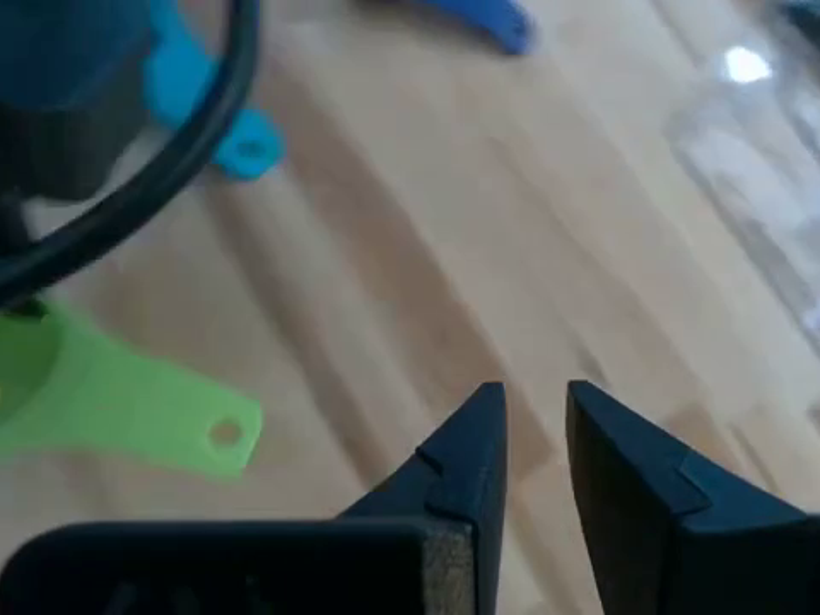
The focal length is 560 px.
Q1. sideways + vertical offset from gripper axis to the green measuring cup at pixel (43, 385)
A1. Left: 16 cm / down: 3 cm.

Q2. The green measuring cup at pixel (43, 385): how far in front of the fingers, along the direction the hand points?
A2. Approx. 7 cm.

